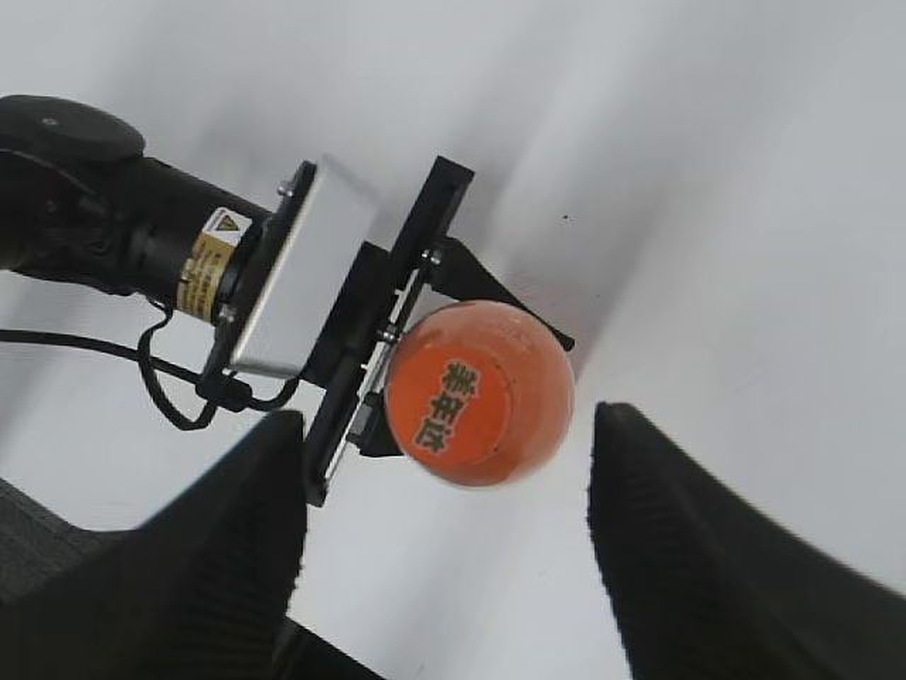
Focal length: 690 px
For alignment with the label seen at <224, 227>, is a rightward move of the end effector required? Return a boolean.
false

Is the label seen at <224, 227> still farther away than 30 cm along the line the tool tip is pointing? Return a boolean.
false

